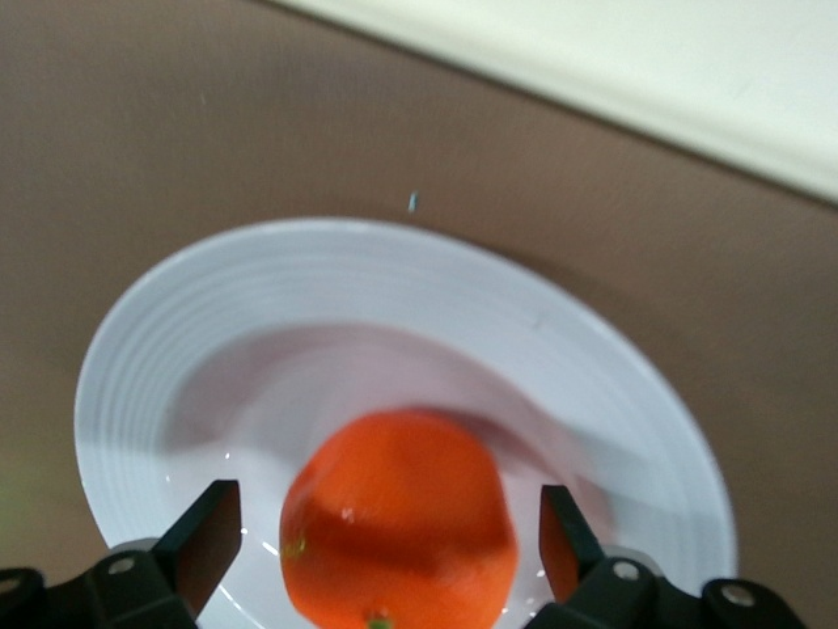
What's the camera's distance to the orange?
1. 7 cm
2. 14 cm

2.

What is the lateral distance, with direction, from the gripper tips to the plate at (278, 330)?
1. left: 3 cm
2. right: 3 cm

1.

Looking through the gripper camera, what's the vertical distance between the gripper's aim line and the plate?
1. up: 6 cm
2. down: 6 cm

1.

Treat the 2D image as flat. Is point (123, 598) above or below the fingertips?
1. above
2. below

2.

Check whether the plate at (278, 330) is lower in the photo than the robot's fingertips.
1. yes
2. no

2.

